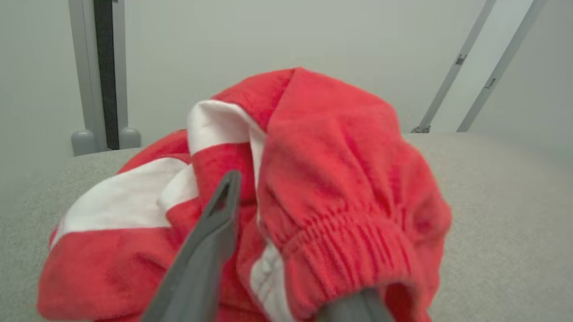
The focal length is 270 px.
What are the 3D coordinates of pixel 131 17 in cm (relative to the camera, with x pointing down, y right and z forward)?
(-23.6, -25.4, 42.8)

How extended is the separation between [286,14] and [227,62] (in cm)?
15.8

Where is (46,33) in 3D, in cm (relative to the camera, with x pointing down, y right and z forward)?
(-19.4, -36.1, 37.7)

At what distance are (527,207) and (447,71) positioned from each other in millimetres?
811

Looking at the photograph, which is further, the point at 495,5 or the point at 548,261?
the point at 495,5

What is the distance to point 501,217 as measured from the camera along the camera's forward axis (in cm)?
32.0

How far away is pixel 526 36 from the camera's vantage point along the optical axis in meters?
0.779

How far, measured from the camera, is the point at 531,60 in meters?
0.775

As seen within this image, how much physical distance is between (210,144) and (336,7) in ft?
2.034

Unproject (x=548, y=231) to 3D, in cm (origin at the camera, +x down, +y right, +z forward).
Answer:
(8.2, 30.6, 32.0)

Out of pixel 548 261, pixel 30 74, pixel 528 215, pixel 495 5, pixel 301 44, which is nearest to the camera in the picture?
pixel 548 261

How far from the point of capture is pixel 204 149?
0.117 meters

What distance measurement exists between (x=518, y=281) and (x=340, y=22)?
23.67 inches

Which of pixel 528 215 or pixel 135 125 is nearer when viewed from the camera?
pixel 528 215

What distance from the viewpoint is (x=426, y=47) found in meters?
0.874

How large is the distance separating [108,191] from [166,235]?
1.53 inches

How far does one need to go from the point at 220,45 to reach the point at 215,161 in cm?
48.4

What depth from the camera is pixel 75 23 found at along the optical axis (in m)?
0.392

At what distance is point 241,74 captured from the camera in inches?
23.15

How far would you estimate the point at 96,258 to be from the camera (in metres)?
0.112

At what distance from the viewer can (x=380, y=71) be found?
0.829 metres

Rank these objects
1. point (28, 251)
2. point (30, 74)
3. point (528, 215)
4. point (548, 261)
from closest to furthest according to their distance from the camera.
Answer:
point (28, 251), point (548, 261), point (528, 215), point (30, 74)
